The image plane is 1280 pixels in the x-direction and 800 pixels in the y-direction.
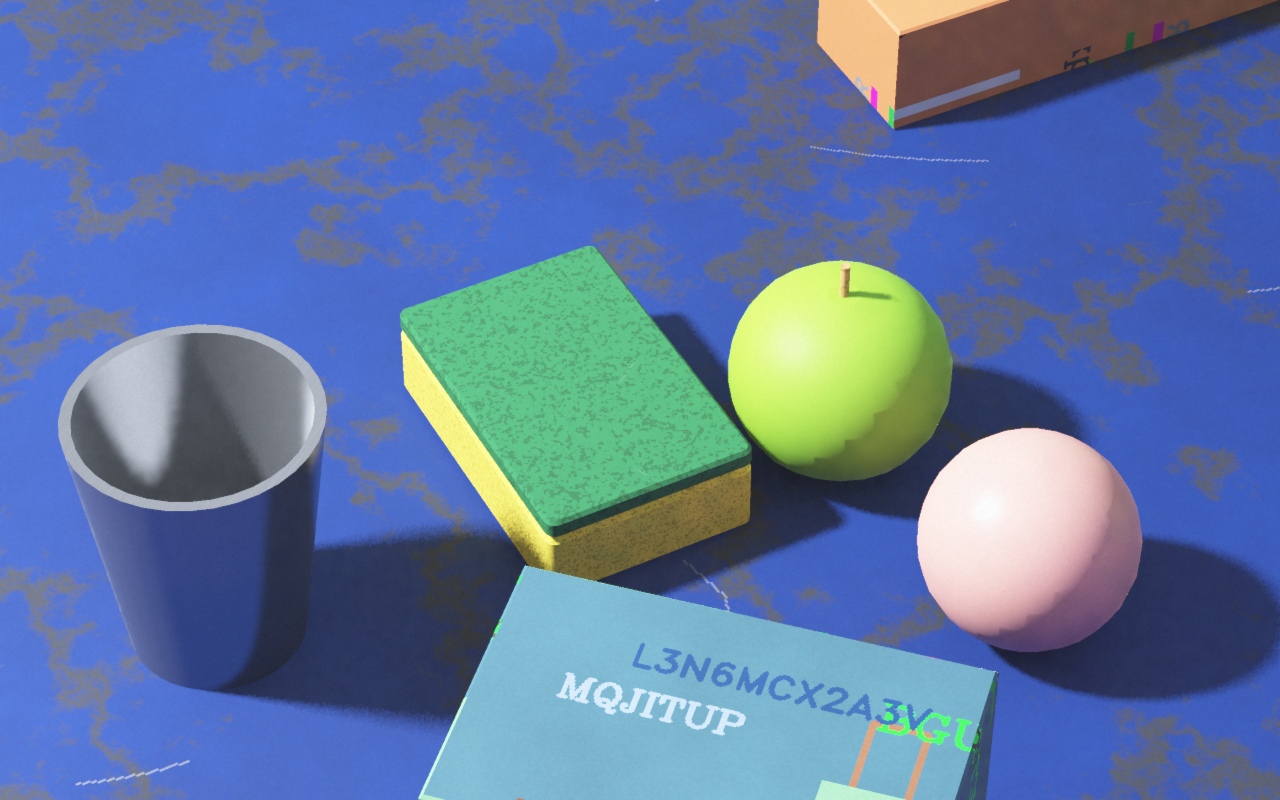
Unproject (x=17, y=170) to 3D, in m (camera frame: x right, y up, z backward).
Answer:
(-0.185, 0.068, -1.041)

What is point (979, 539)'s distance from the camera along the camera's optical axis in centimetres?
86.7

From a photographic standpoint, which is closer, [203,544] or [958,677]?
[958,677]

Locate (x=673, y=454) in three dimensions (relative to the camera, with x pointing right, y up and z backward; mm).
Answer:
(9, -14, -913)

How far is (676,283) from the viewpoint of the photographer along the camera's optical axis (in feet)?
3.295

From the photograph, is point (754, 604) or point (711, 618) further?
point (754, 604)

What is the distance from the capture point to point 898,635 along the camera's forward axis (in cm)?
90.6

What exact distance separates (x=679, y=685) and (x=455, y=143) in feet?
0.999

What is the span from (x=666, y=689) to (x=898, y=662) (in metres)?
0.053

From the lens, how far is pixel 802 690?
786 mm

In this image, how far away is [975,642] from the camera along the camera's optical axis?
2.968ft

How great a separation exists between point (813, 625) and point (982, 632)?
0.164 ft

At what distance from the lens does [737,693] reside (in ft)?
2.577

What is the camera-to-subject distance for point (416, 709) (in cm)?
88.8

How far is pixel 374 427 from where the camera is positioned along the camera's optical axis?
3.156 feet

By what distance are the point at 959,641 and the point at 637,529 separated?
8.8cm
